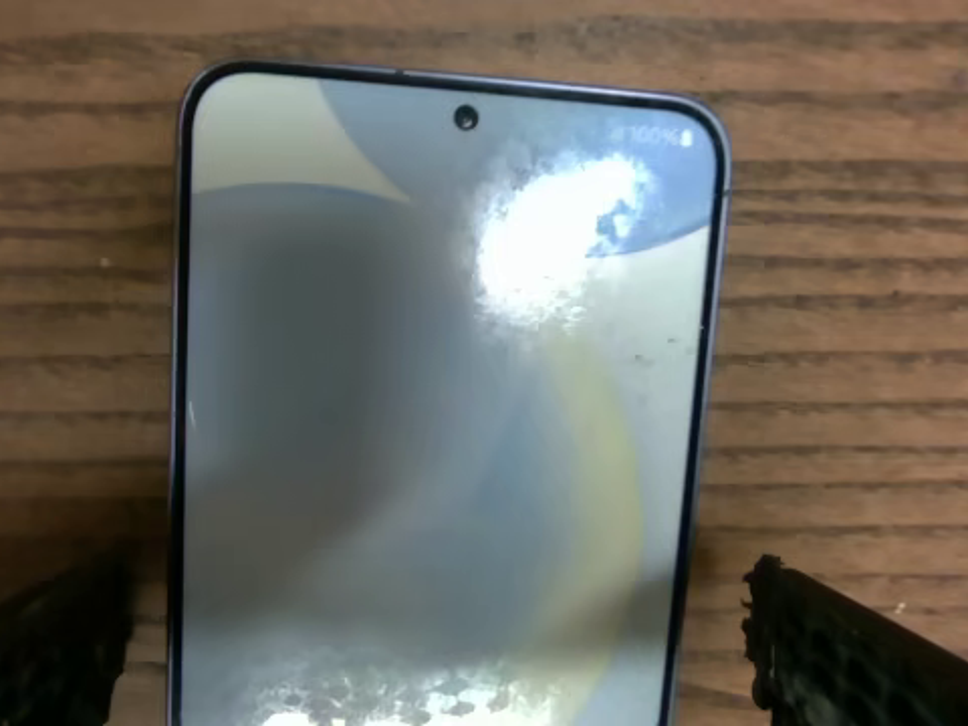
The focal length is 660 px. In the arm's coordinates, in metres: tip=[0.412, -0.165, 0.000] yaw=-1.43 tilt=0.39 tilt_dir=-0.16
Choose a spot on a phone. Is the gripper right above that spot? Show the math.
Phone: at (452, 228)
Where the gripper would land: (432, 580)
Offset right in the image ≈ 0.002 m
Offset up in the image ≈ 0.053 m
Image right, in the arm's axes = (cos(yaw), sin(yaw)) = (cos(-1.43), sin(-1.43)) = (0.140, -0.990)
Image up, in the arm's axes = (-sin(yaw), cos(yaw)) = (0.990, 0.140)
Move = offset right * image right + offset up * image up = 0.002 * (0.140, -0.990) + 0.053 * (0.990, 0.140) = (0.053, 0.005) m
Target = tip + move = (0.412, -0.165) + (0.053, 0.005) = (0.465, -0.160) m
Distance to move = sqrt(0.053^2 + 0.005^2) = 0.053 m
Lined up (within 0.02 m)? 0.053 >= 0.02, so no
